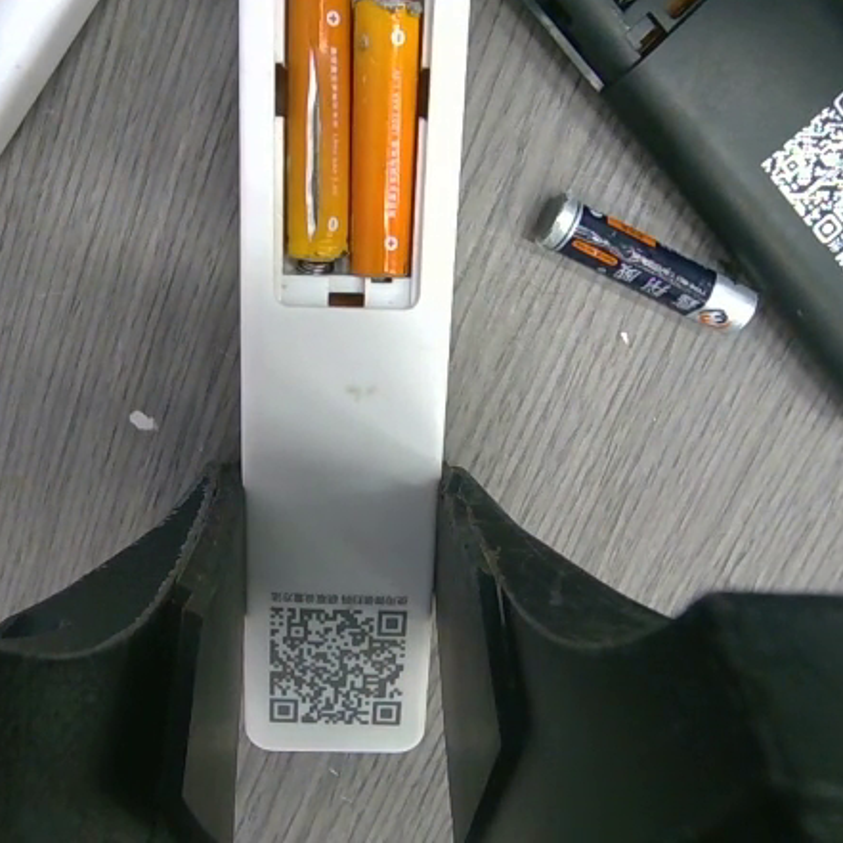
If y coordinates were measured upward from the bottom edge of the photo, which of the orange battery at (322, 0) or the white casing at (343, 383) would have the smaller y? the white casing
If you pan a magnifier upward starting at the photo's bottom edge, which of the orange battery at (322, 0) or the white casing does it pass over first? the white casing
